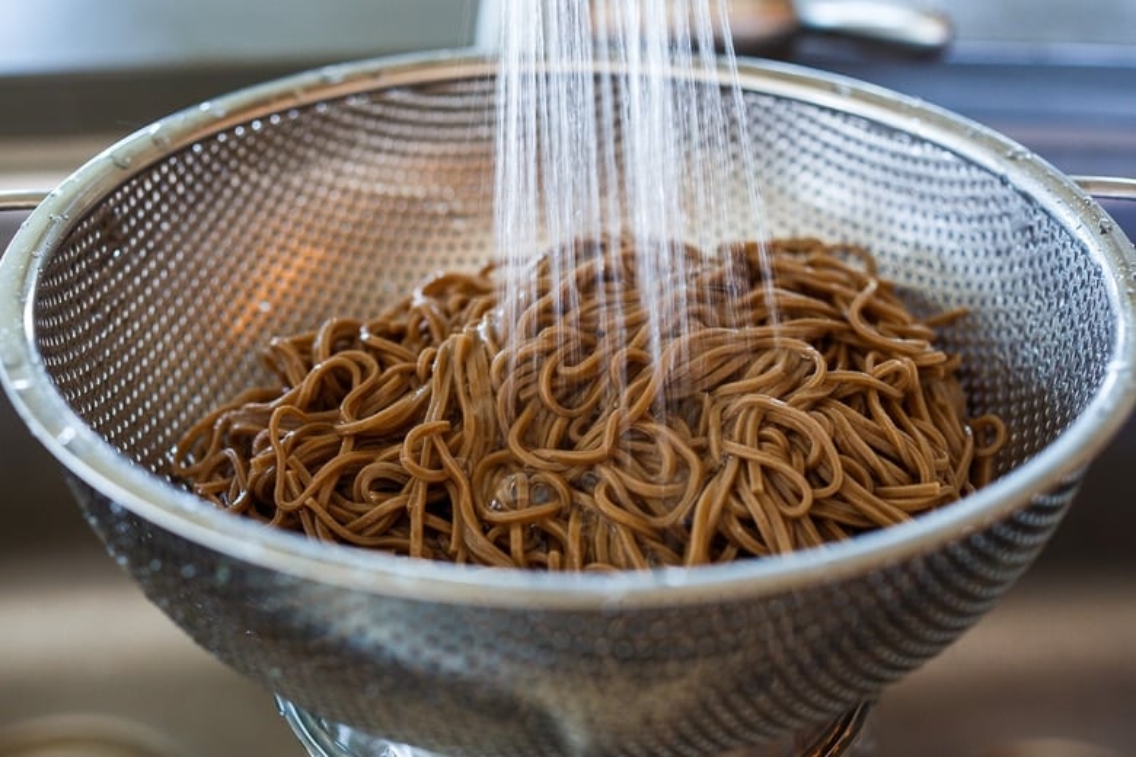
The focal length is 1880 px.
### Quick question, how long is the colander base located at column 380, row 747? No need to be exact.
117 millimetres

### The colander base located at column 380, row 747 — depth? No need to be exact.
383 millimetres

